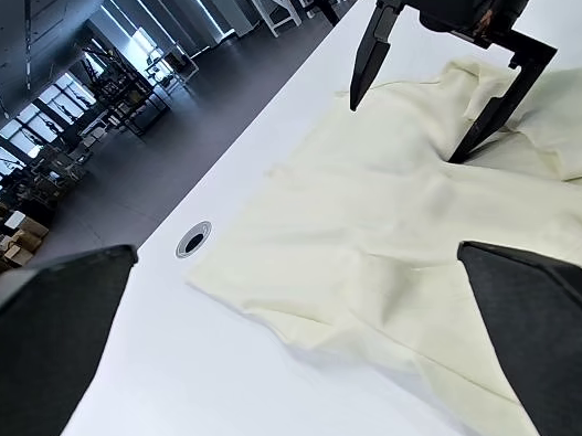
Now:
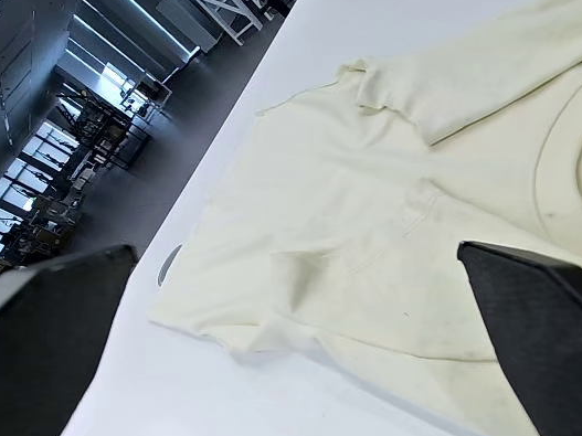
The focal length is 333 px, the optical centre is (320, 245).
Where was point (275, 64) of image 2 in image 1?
[321, 64]
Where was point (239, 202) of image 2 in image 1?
[269, 191]
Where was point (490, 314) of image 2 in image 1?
on the gripper
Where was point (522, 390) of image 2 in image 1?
on the gripper
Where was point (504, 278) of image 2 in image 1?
on the gripper
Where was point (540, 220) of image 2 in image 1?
out of view
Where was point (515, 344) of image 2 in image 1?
on the gripper
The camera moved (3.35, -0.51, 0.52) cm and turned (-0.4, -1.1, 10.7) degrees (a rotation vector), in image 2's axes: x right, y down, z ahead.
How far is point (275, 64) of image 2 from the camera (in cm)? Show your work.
Match in image 1: (321, 64)
Lens distortion: small
Without the rotation = (321, 64) rotated by (0.4, 1.1, -10.7) degrees = (293, 64)
Parallax in x = 293 - 275 = 18 px
Pixels from centre = 293 - 320 = -27 px
Depth = (focal length · move right - pixels from centre · move ahead) / parallax = (333 · 3.35 - (-27) · 0.52) / 18 = (1115.55 - (-14.04)) / 18 = 1129.59 / 18 = 62.8 cm
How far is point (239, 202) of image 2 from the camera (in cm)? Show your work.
Match in image 1: (269, 191)
Lens distortion: small
Without the rotation = (269, 191) rotated by (0.4, 1.1, -10.7) degrees = (266, 199)
Parallax in x = 266 - 239 = 27 px
Pixels from centre = 266 - 320 = -54 px
Depth = (focal length · move right - pixels from centre · move ahead) / parallax = (333 · 3.35 - (-54) · 0.52) / 27 = (1115.55 - (-28.08)) / 27 = 1143.63 / 27 = 42.4 cm
